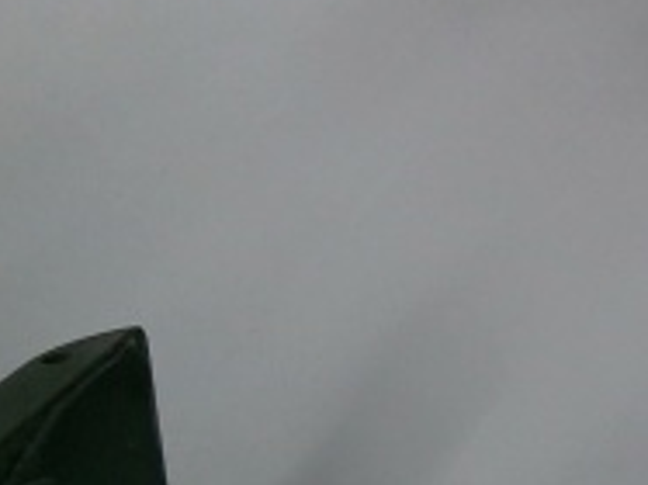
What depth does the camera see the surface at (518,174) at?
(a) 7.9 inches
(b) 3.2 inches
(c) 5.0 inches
a
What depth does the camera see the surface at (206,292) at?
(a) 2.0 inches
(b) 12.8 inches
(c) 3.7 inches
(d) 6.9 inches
d
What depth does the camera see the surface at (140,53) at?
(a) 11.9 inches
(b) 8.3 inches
b
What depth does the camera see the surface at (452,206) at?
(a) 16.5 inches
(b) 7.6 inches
b
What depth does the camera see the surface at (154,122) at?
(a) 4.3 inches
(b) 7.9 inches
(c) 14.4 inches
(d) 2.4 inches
b
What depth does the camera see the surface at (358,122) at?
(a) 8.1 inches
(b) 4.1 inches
a
